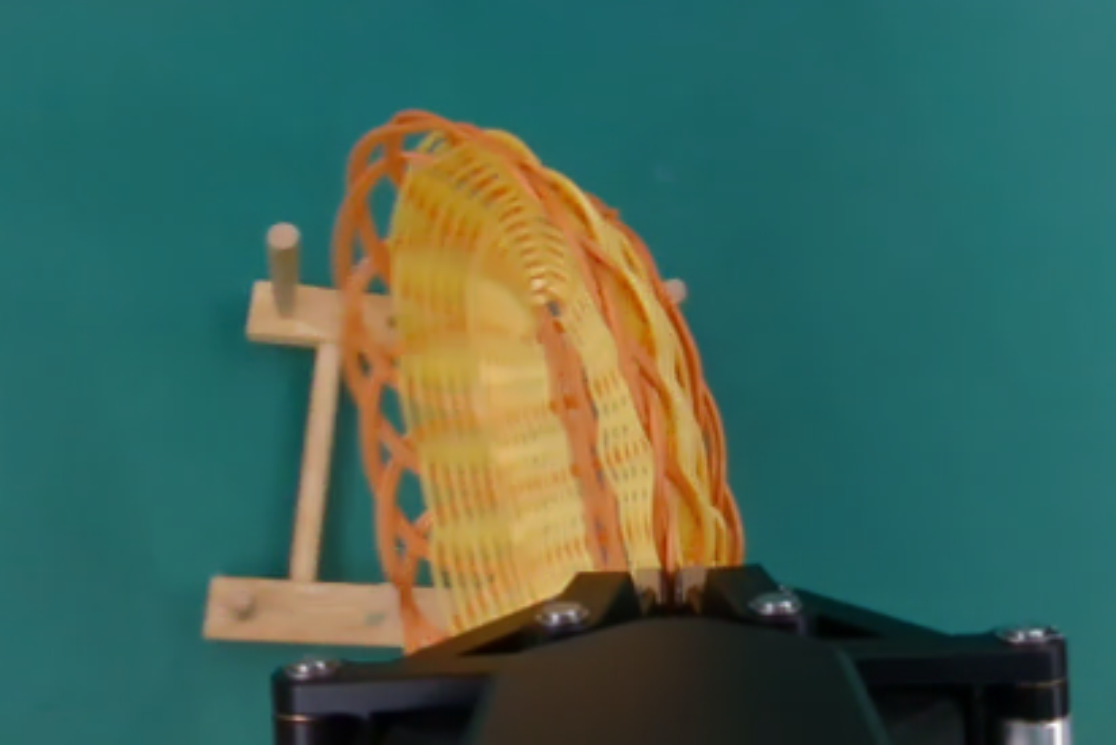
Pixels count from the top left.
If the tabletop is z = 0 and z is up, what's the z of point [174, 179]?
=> 0.000 meters
